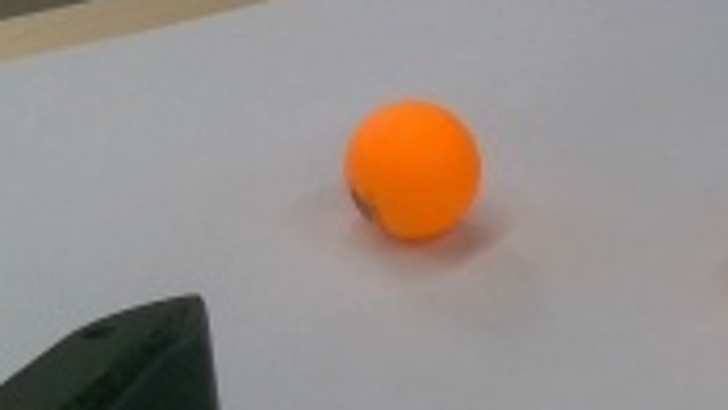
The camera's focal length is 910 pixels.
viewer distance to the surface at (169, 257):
10.8 inches.
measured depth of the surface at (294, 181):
12.2 inches.
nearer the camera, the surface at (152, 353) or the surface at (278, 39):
The surface at (152, 353).
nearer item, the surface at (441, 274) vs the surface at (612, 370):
The surface at (612, 370).
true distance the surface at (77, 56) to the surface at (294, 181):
5.3 inches.
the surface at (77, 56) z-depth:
15.7 inches.
